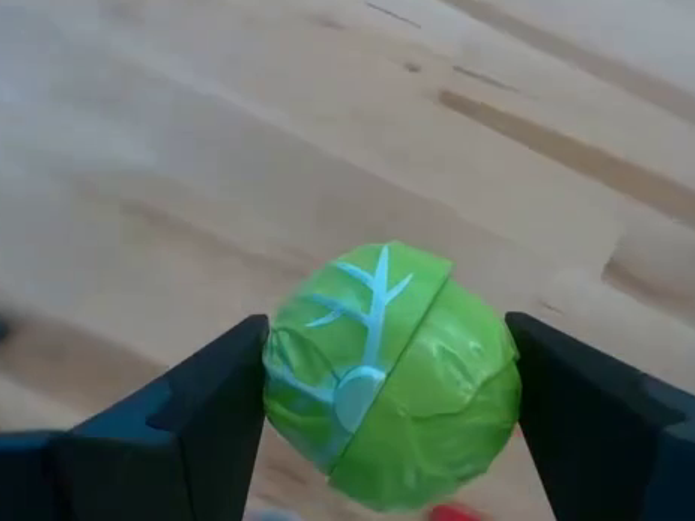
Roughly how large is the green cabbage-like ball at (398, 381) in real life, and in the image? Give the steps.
Physical size: about 5.0 cm
Edges: (301, 285), (486, 469)
Apparent size = sqrt((486 - 301)^2 + (469 - 285)^2) = 261 px
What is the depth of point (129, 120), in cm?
24.2
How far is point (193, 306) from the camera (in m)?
0.25
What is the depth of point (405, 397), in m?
0.08
